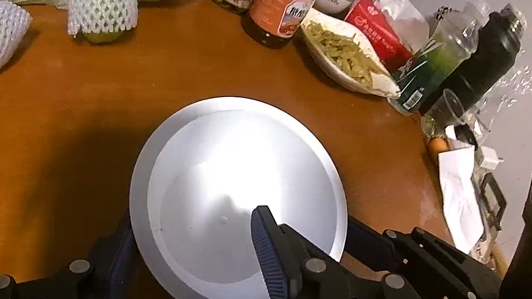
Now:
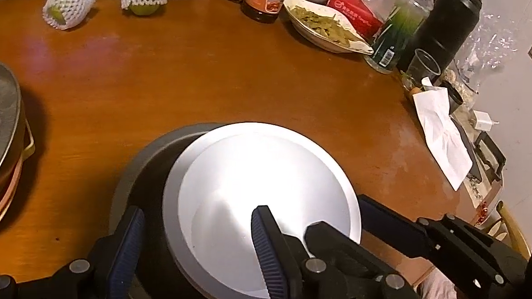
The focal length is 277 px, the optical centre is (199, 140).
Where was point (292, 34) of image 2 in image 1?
[307, 66]
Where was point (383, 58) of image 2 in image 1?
[409, 99]
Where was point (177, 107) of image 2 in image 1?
hidden
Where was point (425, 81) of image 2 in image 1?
[449, 130]
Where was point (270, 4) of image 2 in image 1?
[285, 25]
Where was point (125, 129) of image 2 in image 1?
hidden
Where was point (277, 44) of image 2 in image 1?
[290, 87]
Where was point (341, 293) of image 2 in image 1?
on the gripper
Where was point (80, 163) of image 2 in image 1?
out of view
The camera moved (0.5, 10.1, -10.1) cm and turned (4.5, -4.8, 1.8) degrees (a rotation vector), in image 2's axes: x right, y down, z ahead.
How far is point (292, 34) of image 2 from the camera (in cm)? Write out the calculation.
Same point in image 1: (307, 66)
Lens distortion: too large to triangulate
Depth ≈ 41.2 cm
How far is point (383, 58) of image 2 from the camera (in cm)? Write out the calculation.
Same point in image 1: (409, 99)
Lens distortion: too large to triangulate
Depth ≈ 39.8 cm
